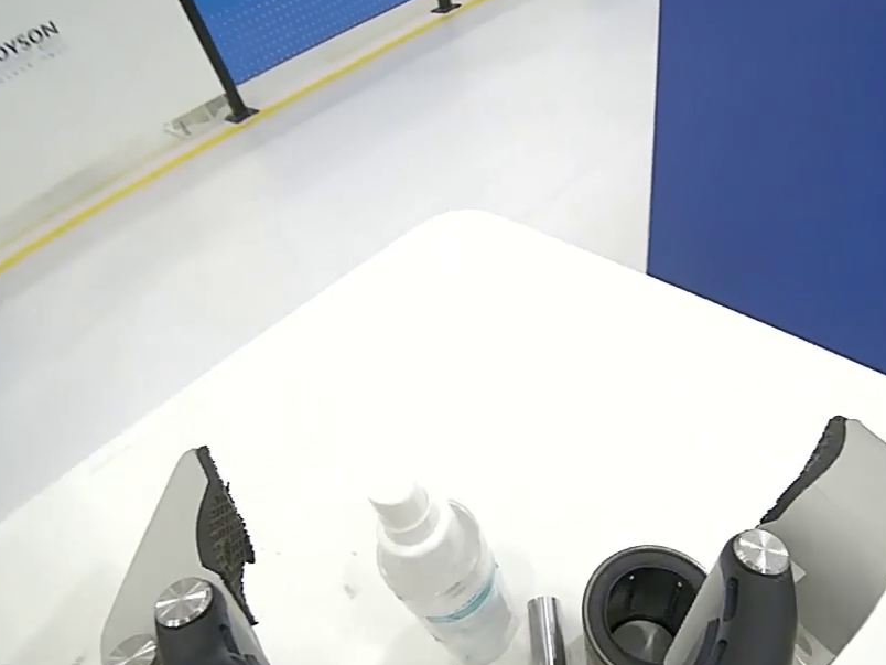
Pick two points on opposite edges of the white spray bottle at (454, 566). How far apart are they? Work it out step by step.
Actual span ~ 3.7 cm
Opposite edges: (397, 597), (489, 549)
Apparent span = sqrt((489 - 397)**2 + (597 - 549)**2) = 104 px
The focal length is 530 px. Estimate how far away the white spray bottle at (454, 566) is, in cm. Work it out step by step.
Distance = focal length * actual span / apparent span = 530 * 3.7 / 104 = 18.9 cm
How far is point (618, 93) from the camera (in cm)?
204.3
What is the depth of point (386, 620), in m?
0.29
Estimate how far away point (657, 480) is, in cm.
30.7
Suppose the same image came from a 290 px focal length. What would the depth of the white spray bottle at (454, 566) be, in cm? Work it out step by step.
Distance = focal length * actual span / apparent span = 290 * 3.7 / 104 = 10.3 cm
